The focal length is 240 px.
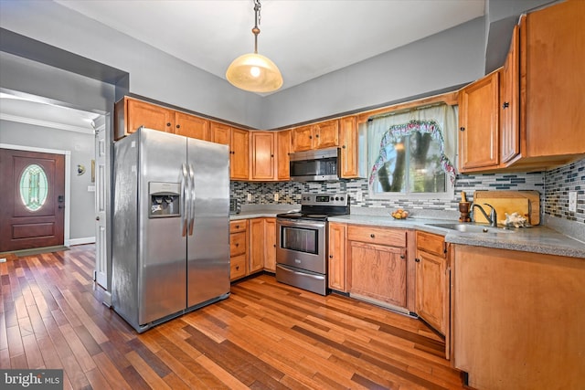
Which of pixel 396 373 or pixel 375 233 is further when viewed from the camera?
pixel 375 233

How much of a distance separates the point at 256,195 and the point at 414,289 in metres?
2.89

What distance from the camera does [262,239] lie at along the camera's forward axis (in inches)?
142

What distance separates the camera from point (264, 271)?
3.74 m

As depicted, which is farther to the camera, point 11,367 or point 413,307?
point 413,307

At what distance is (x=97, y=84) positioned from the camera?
2680 mm

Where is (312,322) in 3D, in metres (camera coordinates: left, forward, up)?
(-0.19, 2.27, -1.21)

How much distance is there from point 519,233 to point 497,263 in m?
0.53

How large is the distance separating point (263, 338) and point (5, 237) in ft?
20.1

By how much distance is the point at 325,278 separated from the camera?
290 cm

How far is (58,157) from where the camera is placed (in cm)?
547

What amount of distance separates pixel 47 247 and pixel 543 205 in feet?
27.3

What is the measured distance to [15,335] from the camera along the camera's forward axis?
204cm

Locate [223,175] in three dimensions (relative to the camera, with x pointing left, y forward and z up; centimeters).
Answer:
(79, 277, 22)

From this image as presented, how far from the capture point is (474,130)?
2.18 metres

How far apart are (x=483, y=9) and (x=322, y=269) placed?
9.69 ft

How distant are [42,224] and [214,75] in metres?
5.26

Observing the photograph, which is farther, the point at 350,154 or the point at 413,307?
the point at 350,154

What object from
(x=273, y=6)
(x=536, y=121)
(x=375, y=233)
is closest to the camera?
(x=536, y=121)

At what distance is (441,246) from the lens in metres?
2.01

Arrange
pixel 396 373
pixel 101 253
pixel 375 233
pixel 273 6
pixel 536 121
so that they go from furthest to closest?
pixel 101 253, pixel 375 233, pixel 273 6, pixel 396 373, pixel 536 121

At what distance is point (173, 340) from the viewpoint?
201 cm

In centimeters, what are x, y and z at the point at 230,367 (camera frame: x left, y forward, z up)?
(43, 168, -121)
